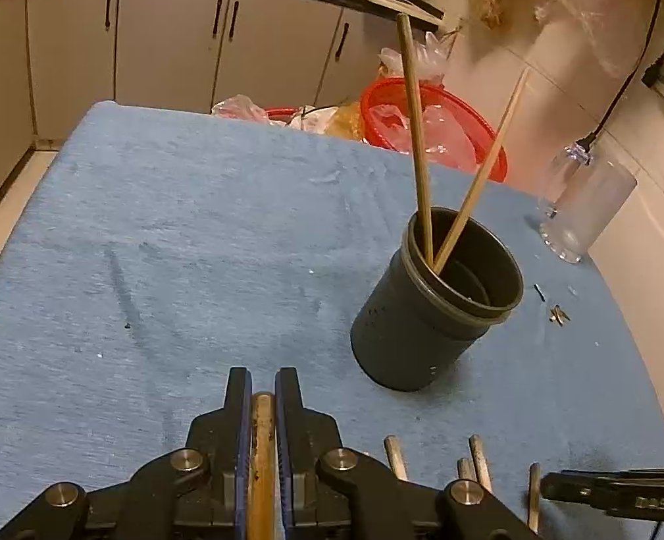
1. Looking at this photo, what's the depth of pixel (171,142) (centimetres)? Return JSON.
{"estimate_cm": 37.3}
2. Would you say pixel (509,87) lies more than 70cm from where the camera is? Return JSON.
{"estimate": true}
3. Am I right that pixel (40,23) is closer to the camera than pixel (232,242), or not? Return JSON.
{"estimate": false}
